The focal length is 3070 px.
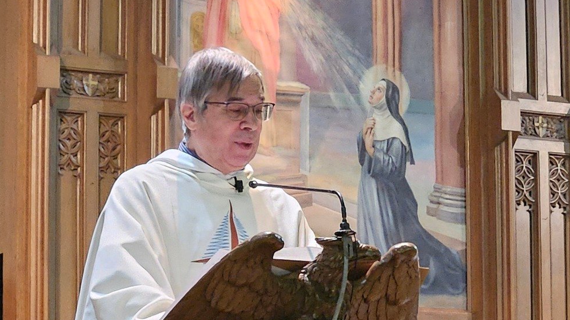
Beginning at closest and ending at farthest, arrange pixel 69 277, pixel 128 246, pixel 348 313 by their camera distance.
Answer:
pixel 348 313 < pixel 128 246 < pixel 69 277

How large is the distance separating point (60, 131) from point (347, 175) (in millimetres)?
2153

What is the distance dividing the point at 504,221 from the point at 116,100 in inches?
99.4

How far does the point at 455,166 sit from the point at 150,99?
240 centimetres

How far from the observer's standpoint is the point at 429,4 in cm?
1744

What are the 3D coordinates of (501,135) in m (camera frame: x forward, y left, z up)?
(16.96, -1.20, 0.14)

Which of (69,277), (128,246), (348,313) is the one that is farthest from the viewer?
(69,277)

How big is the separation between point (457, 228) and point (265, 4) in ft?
5.42

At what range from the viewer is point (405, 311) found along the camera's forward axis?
664 cm

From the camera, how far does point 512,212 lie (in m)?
16.9

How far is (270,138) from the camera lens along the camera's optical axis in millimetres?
16694

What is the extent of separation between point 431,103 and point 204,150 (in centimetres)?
835

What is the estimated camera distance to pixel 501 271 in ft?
55.1

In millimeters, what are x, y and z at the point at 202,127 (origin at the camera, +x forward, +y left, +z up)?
(8874, 238, 94)

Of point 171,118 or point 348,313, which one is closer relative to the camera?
point 348,313

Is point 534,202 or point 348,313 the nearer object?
point 348,313

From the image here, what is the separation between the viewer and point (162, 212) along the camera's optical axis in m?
8.60

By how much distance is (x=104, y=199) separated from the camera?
15.3 metres

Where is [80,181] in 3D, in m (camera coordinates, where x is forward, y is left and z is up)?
(15.27, 1.02, -0.11)

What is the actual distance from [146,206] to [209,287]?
2166 millimetres

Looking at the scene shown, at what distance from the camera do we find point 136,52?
51.6 feet

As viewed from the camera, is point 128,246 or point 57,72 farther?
point 57,72

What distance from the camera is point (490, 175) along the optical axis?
56.0 feet
